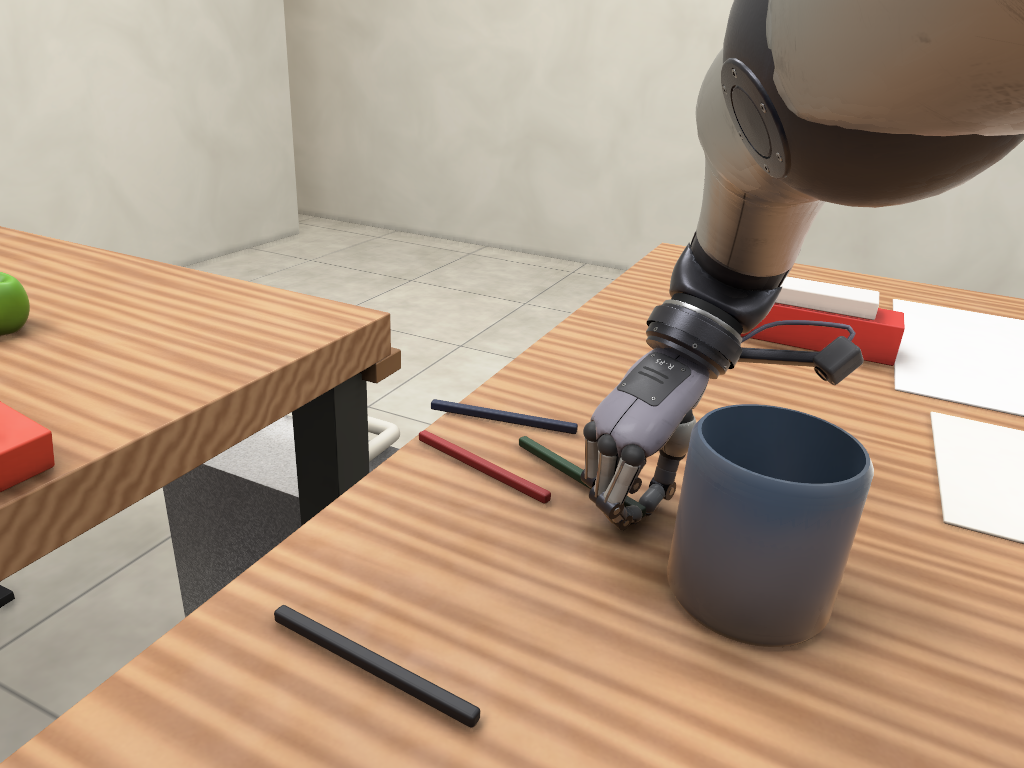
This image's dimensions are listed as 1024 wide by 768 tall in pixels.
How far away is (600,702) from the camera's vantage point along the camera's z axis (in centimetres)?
36.5

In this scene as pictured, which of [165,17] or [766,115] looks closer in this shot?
[766,115]

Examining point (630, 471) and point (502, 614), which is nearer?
point (502, 614)

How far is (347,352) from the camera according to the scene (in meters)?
0.746

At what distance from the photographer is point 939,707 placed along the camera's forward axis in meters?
0.373

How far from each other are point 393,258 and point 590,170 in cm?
111.6

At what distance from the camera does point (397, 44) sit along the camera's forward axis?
13.003 feet

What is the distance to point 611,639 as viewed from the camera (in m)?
0.404

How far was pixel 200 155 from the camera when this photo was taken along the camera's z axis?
11.350 ft

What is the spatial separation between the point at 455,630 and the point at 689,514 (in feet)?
0.474

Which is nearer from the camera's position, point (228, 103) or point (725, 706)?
point (725, 706)

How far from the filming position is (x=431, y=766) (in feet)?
1.075

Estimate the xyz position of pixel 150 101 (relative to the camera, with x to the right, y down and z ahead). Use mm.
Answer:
(-1556, -1216, 3159)

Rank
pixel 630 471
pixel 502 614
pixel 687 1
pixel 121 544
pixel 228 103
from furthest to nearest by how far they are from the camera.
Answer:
1. pixel 228 103
2. pixel 687 1
3. pixel 121 544
4. pixel 630 471
5. pixel 502 614

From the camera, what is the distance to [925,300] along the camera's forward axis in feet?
3.364

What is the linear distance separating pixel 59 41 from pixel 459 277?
183.8 cm

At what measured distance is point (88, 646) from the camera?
1360 mm

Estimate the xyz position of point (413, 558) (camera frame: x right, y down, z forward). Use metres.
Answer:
(-0.061, 0.109, 0.458)

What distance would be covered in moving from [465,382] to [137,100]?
195.3 cm

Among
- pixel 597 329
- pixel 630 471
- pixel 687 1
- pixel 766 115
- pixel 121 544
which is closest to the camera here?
pixel 766 115

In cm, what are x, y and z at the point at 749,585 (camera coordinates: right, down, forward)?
(12.6, 10.7, 38.8)

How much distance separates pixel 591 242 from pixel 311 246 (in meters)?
1.510

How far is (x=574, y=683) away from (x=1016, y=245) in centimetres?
351.8
